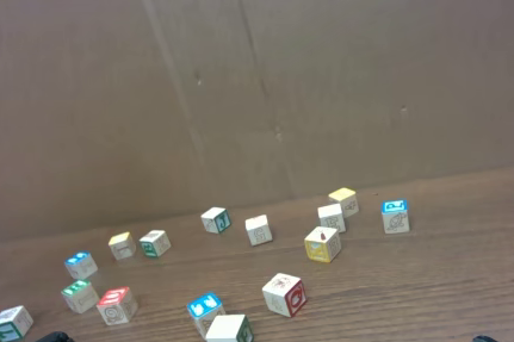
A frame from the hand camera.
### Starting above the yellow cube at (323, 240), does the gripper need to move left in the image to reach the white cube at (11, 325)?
yes

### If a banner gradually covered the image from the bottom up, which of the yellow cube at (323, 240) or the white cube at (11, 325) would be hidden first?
the white cube

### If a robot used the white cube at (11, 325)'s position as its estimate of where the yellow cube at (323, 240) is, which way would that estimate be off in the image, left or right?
left

